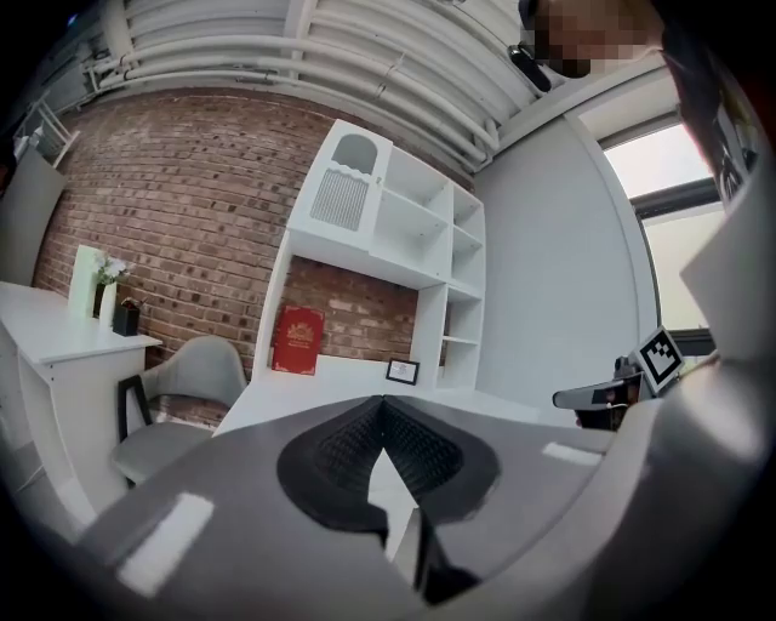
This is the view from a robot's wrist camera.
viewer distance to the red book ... 0.710m.
